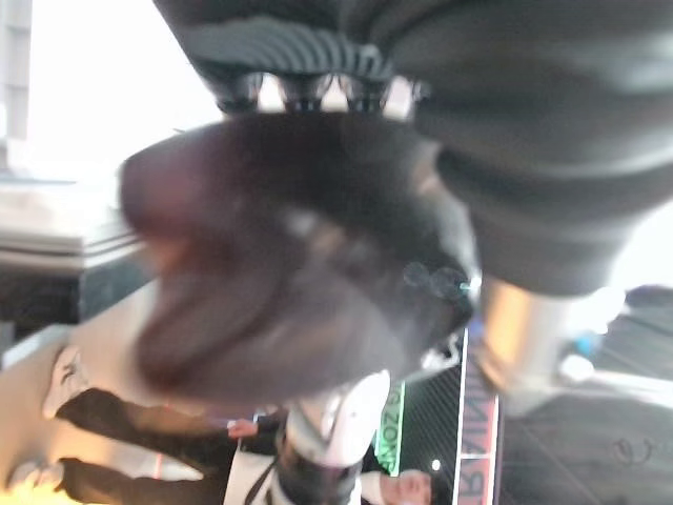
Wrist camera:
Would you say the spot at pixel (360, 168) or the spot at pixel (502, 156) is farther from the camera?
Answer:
the spot at pixel (360, 168)
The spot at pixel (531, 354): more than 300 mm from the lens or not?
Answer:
no
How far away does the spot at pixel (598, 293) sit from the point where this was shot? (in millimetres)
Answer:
approx. 107 mm
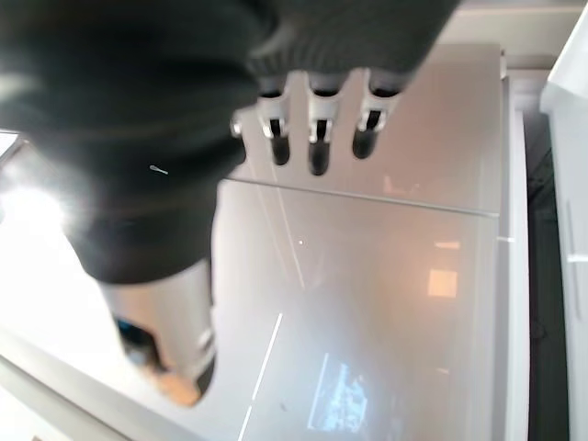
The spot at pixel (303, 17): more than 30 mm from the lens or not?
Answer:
yes
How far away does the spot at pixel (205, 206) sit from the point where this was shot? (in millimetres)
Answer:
approx. 70 mm
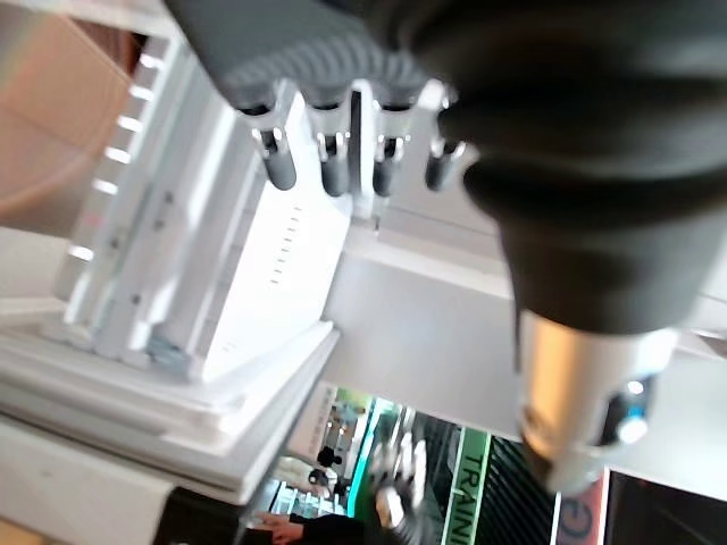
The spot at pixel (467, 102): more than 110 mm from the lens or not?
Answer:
no
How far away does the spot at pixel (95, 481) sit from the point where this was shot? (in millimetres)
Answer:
approx. 181 mm
